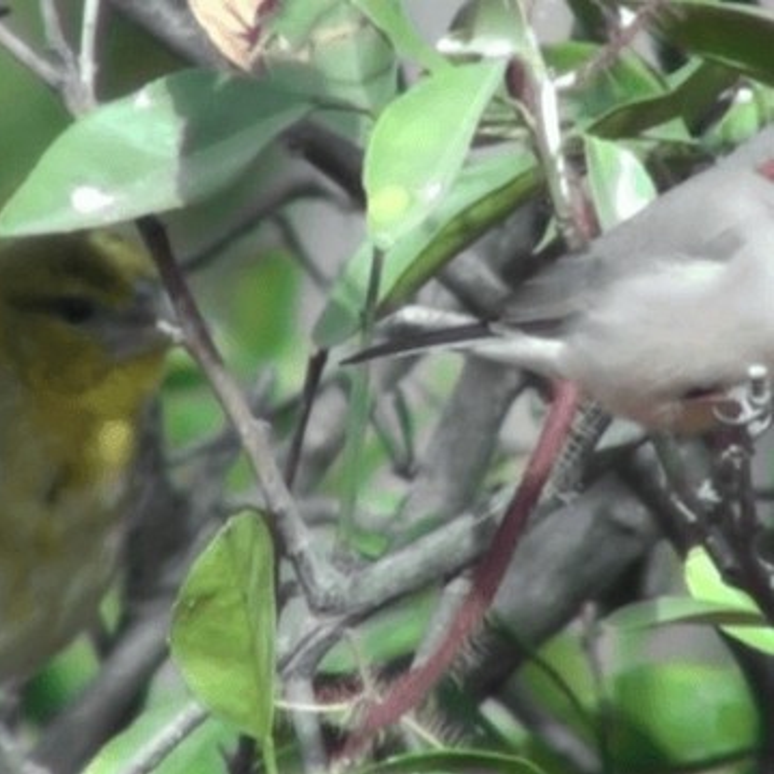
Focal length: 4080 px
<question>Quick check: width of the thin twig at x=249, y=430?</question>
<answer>Probably around 0.5 cm.</answer>
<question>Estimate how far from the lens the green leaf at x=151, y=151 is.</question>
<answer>I'd estimate 73.1 cm.</answer>
